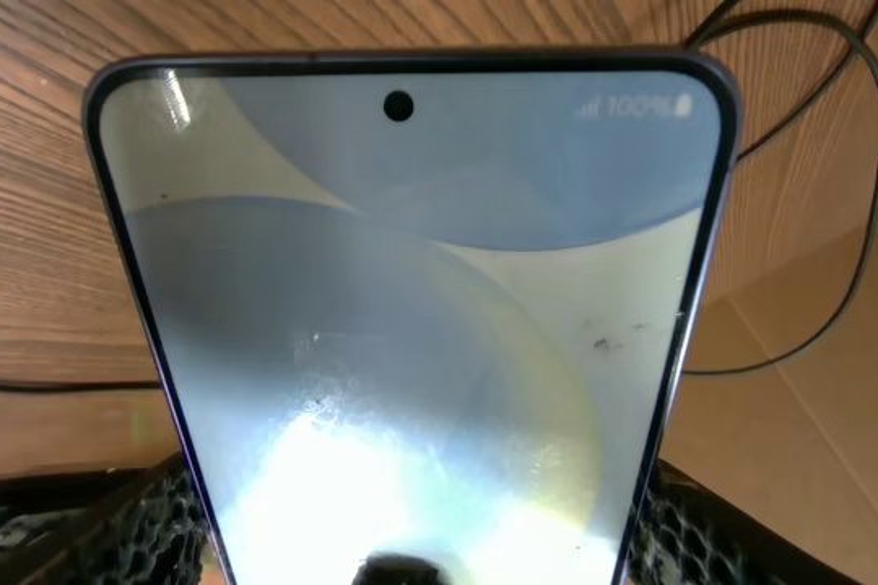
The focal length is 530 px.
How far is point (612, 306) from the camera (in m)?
0.068
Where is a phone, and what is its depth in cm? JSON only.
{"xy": [415, 221], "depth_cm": 6.4}
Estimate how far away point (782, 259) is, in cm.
69.8
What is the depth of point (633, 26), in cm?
21.8
